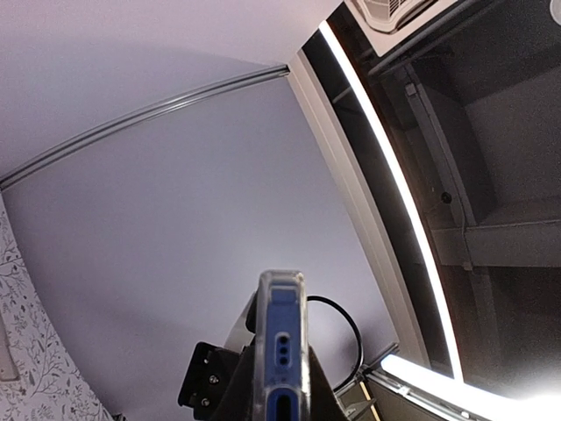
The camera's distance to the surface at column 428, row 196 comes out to 2.68 m.
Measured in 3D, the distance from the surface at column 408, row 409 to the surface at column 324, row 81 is 2.71 m.
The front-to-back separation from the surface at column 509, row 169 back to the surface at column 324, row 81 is 0.68 m.
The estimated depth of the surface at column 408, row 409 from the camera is 0.64 m.
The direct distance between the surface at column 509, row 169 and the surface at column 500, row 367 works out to 1.99 m.
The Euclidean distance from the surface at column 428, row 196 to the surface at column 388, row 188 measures 0.41 m.
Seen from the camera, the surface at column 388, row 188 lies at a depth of 2.76 m.
